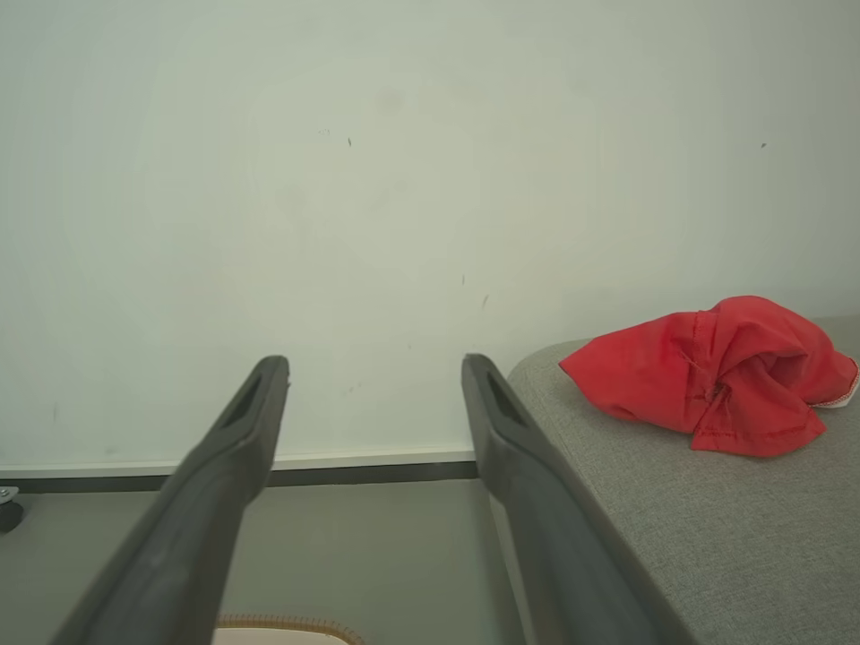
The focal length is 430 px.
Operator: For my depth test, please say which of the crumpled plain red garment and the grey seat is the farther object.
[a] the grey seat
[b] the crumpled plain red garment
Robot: b
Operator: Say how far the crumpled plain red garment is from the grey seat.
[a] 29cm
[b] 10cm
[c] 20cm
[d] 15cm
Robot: b
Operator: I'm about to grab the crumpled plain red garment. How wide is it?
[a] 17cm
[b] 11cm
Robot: b
